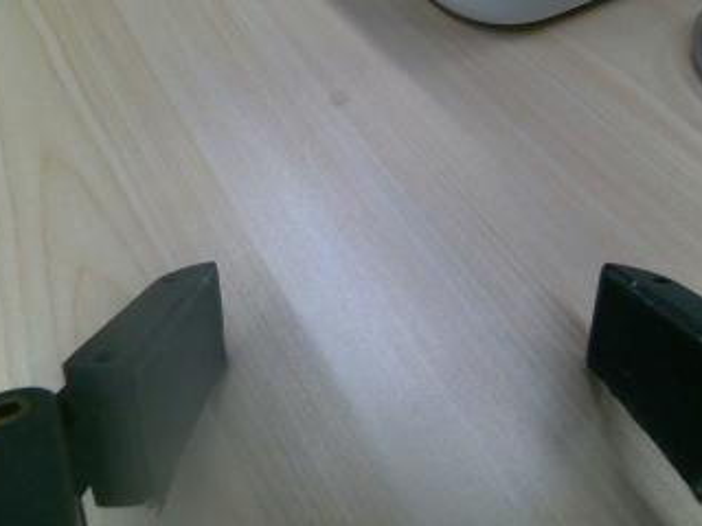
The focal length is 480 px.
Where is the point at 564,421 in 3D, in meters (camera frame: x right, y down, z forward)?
(0.043, 0.032, 0.095)

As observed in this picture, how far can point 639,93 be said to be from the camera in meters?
0.139

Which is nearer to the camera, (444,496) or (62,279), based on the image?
(444,496)

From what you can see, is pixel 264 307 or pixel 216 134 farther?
pixel 216 134

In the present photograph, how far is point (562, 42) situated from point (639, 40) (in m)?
0.025

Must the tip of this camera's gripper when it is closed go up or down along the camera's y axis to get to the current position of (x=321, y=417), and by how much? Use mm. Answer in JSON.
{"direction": "down", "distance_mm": 25}

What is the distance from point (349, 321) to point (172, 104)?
0.292 ft

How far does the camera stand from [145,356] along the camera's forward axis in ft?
0.202

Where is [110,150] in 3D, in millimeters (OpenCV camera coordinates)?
(-68, -32, 136)

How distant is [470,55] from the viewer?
0.150 metres

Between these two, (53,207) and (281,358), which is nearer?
(281,358)

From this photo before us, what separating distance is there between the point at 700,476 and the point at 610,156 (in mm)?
91

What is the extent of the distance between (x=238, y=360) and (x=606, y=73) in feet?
0.447

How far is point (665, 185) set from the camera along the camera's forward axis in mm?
122

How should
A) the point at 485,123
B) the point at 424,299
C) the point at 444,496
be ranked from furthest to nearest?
the point at 485,123
the point at 424,299
the point at 444,496

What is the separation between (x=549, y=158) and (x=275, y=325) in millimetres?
85

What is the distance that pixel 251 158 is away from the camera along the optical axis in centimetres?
13.2

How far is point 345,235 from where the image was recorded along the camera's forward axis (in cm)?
11.9

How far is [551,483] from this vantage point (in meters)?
0.089

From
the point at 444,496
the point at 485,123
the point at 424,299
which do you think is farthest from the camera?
the point at 485,123

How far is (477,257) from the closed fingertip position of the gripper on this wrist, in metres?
0.020

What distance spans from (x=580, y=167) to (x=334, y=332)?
8.0 cm

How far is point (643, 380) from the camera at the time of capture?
7.2cm

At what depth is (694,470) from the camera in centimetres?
6.3

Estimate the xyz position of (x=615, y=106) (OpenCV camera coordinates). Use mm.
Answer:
(77, -46, 137)

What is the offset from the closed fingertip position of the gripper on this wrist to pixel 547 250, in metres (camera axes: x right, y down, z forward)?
(0.036, -0.009, 0.002)

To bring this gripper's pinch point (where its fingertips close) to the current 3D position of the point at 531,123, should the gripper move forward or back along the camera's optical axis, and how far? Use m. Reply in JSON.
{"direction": "forward", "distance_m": 0.022}
